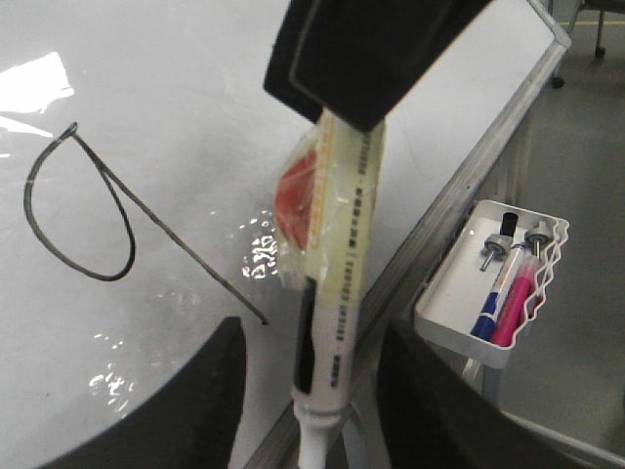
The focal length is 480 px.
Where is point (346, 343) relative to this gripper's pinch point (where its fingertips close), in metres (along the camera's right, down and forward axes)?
(0.008, -0.005, -0.010)

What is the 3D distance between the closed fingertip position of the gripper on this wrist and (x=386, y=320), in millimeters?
137

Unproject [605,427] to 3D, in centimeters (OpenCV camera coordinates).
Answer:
(67.7, 49.1, 112.2)

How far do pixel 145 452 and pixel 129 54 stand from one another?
21.2 cm

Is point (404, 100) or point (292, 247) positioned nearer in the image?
point (292, 247)

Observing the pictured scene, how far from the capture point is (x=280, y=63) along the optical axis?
0.369 ft

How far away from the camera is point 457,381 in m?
0.086

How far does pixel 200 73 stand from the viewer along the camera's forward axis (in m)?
0.252

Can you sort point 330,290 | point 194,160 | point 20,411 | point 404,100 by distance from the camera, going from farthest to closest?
1. point 404,100
2. point 194,160
3. point 20,411
4. point 330,290

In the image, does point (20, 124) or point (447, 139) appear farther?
point (447, 139)

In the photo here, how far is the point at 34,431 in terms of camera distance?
0.162 meters

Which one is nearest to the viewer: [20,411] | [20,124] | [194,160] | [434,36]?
[434,36]

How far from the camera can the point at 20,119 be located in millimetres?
195

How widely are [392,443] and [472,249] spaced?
454 mm

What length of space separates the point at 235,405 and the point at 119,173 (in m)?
0.139

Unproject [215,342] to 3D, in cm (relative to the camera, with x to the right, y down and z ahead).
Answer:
(-2.0, 2.5, 9.7)

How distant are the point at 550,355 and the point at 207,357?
1399 mm

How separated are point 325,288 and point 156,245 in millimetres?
123

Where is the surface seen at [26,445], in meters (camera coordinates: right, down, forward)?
(-0.094, 0.075, 0.159)

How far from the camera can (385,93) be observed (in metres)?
0.092

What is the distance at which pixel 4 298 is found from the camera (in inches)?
6.71

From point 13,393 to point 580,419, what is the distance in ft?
4.226

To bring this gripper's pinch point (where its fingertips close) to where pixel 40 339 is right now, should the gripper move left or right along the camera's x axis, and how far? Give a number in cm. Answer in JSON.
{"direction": "left", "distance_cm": 9.6}

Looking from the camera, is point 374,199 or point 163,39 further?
point 163,39

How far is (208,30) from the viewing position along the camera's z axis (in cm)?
26.5

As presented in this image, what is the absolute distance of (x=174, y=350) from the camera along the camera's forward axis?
7.67 inches

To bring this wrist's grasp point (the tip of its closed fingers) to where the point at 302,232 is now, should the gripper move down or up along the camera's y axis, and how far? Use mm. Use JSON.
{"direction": "up", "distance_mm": 29}
